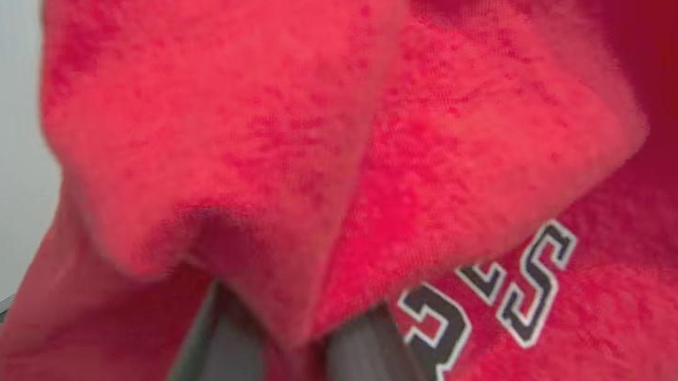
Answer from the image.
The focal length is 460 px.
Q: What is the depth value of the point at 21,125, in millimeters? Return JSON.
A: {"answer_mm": 464}
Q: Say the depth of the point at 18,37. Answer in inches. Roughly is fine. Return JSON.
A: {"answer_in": 17}
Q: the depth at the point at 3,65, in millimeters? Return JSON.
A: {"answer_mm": 419}
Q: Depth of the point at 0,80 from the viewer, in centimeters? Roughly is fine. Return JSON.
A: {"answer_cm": 42}
